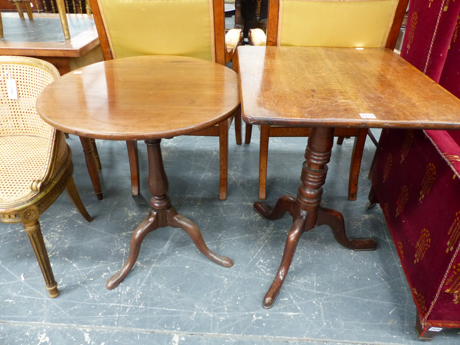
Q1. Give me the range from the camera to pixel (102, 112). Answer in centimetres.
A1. 139.6 cm

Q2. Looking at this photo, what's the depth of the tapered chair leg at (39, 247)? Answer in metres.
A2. 1.569 m

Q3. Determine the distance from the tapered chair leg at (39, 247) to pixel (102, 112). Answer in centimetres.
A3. 55.0 cm

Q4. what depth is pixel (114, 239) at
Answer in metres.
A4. 1.920 m

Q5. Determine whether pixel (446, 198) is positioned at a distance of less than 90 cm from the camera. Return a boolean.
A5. false

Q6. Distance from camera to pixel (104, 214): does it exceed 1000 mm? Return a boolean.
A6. true

